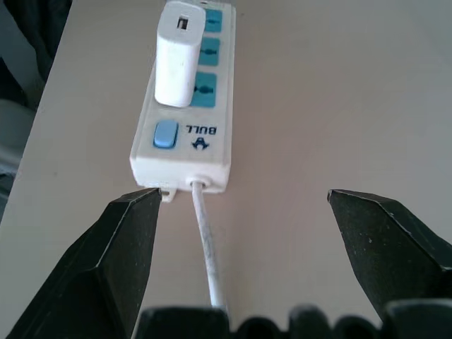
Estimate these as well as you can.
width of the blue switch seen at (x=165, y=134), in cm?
Roughly 1.3 centimeters.
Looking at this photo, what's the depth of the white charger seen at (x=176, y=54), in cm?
Roughly 14.6 centimeters.
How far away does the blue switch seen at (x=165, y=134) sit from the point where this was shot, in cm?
Roughly 16.2 centimeters.
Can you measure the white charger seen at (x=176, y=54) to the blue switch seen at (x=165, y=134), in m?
Roughly 0.044 meters.
